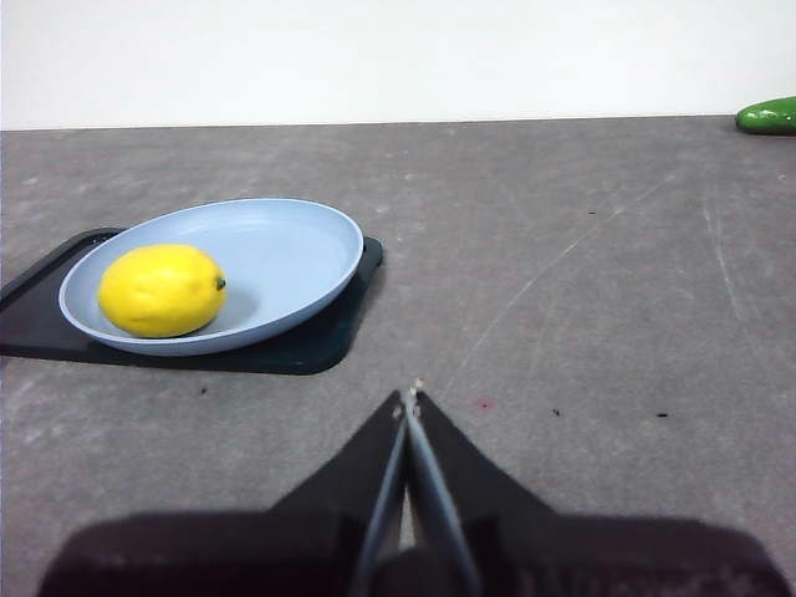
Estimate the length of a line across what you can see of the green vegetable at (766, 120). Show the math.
True size ≈ 3.6 cm
Edge pixels: (766, 101), (766, 133)
Size in pixels = 133 - 101 = 32 px
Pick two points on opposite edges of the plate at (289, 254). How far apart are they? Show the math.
True size ≈ 18.8 cm
Edge pixels: (61, 308), (362, 248)
Size in pixels = √((362 - 61)² + (308 - 248)²) = 307 px
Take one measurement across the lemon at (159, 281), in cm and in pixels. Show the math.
True size ≈ 5.5 cm
Edge pixels: (156, 246), (166, 336)
Size in pixels = √((166 - 156)² + (336 - 246)²) = 91 px
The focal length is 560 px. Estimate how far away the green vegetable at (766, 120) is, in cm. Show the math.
Depth = focal length · true size / size in pixels = 560 · 3.6 / 32 = 63.0 cm
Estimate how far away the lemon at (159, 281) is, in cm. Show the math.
Depth = focal length · true size / size in pixels = 560 · 5.5 / 91 = 33.8 cm
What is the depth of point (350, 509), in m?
0.079
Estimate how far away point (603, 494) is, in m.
0.252
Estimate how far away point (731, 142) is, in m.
0.617
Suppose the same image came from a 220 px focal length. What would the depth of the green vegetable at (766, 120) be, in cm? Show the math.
Depth = focal length · true size / size in pixels = 220 · 3.6 / 32 = 24.8 cm
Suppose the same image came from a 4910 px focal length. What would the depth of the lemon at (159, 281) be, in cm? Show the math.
Depth = focal length · true size / size in pixels = 4910 · 5.5 / 91 = 296.8 cm
